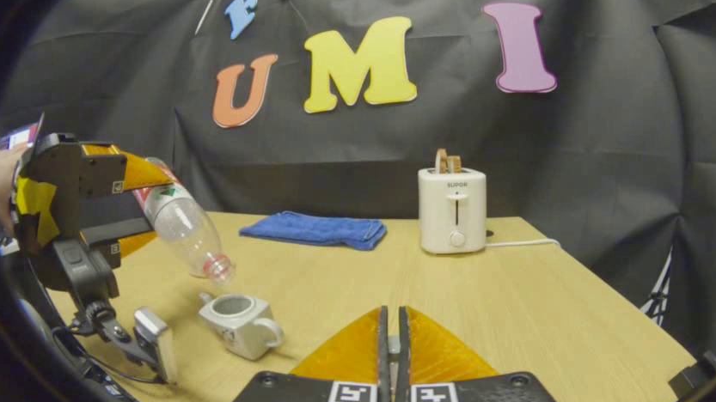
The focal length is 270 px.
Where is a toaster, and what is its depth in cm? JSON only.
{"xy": [452, 209], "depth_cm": 48.0}
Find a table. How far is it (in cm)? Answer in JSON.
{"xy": [533, 302], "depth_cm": 29.4}
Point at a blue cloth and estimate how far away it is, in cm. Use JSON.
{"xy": [315, 228], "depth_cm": 62.6}
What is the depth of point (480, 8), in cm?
58.5
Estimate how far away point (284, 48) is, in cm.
81.2
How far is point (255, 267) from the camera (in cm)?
43.0
